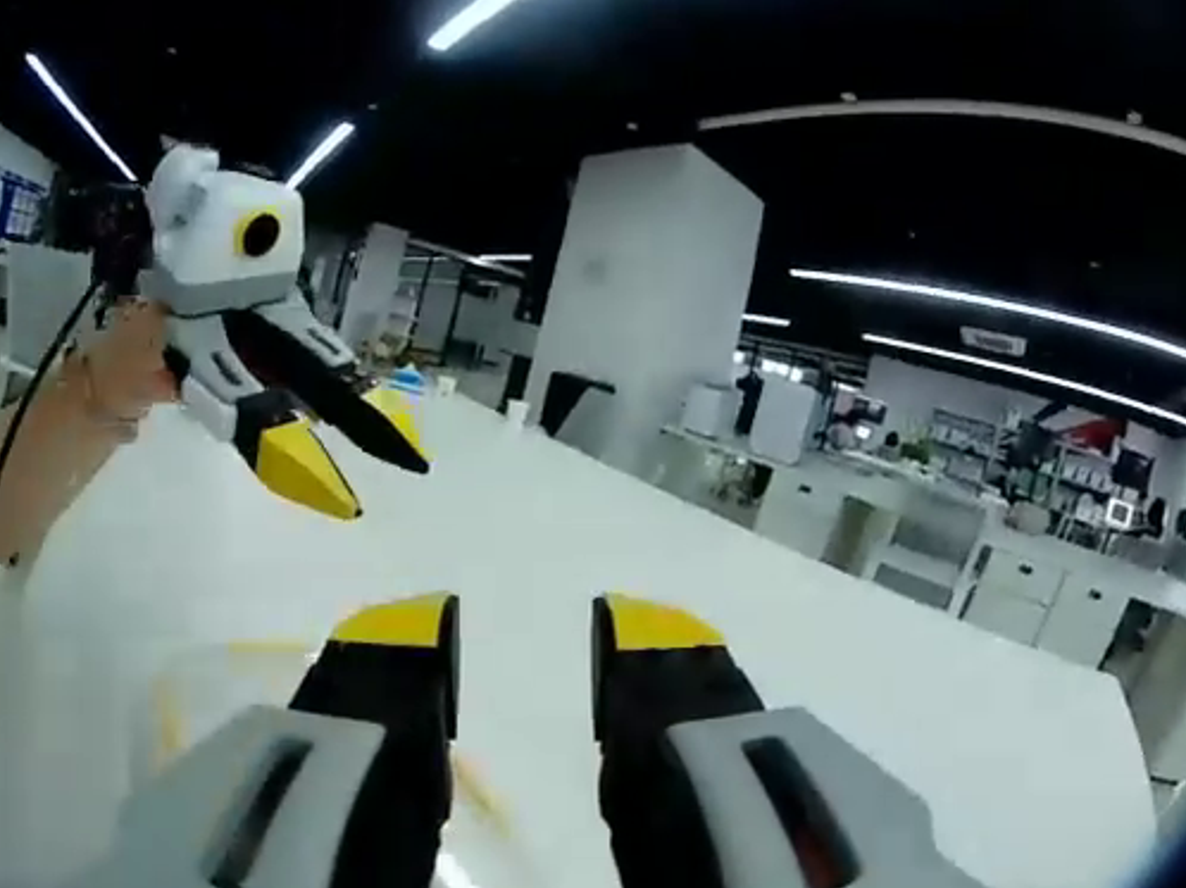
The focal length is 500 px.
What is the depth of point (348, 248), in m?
5.23
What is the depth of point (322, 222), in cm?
511.3
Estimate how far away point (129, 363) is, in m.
0.20
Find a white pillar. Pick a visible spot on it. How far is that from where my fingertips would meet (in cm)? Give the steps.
Where the fingertips would meet: pixel (565, 584), depth ≈ 12.8 cm
White pillar: pixel (663, 229), depth ≈ 295.2 cm
Forward = object depth − fingertip depth = 295.2 − 12.8 = 282.4 cm
Right of the fingertips ≈ 85.7 cm
Down from the fingertips ≈ -98.7 cm
Straight-line distance = √(forward² + right² + down²) = √(282.4² + 85.7² + (-98.7)²) = 311.2 cm
